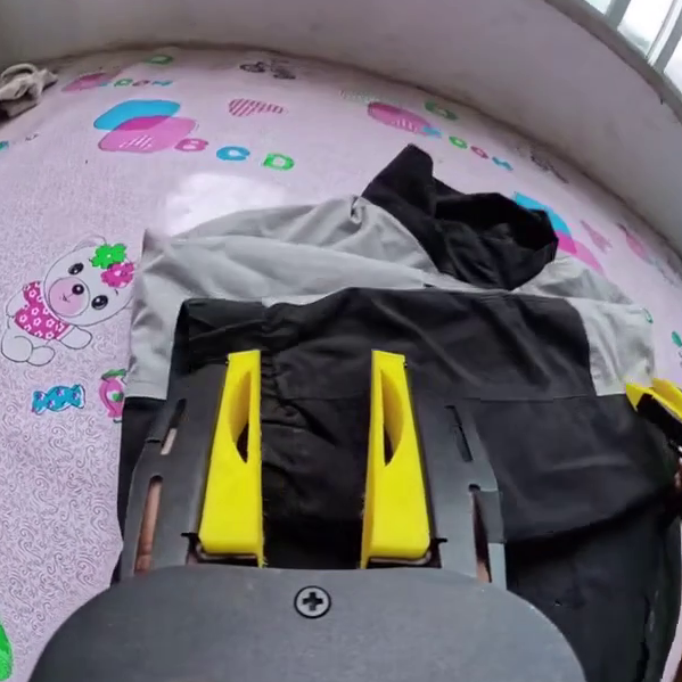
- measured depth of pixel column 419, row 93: 67.3 cm
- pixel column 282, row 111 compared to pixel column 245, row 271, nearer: Pixel column 245, row 271
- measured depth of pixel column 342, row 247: 25.3 cm
